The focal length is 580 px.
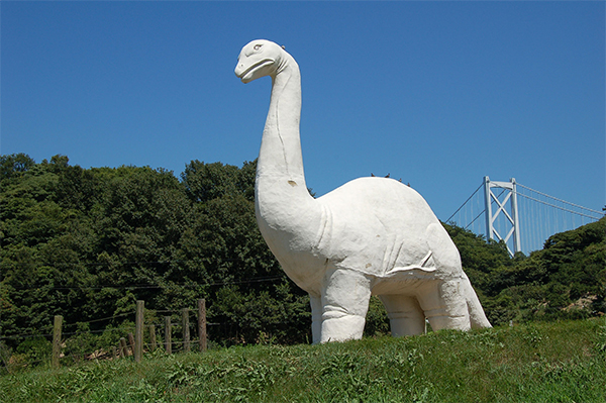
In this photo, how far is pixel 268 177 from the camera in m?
7.83

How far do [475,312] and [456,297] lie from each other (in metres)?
0.95

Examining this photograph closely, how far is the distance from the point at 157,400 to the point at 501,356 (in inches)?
158

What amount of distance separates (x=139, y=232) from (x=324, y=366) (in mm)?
21704

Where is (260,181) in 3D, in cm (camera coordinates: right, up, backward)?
(-58, 28, -789)

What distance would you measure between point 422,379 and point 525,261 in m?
29.3

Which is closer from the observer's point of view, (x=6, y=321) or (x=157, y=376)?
(x=157, y=376)

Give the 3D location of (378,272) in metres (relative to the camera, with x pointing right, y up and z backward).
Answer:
(1.06, -0.99, -8.15)

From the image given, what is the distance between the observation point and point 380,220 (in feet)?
27.7

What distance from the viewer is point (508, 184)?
60281mm

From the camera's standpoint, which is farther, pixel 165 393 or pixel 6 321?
pixel 6 321

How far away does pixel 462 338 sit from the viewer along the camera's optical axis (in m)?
7.52

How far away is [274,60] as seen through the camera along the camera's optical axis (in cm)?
820

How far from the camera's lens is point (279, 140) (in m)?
8.00

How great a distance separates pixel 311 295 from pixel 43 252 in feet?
78.1

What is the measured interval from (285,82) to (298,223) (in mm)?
2095

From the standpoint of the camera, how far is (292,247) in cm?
780

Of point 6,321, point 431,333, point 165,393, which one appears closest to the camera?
point 165,393

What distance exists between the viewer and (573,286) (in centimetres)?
2781

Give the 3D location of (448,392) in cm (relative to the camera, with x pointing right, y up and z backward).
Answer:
(156, -204, -620)

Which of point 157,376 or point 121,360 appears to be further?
point 121,360

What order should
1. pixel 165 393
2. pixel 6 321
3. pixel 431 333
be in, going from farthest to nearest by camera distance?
pixel 6 321 > pixel 431 333 > pixel 165 393

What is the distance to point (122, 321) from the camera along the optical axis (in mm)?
24812
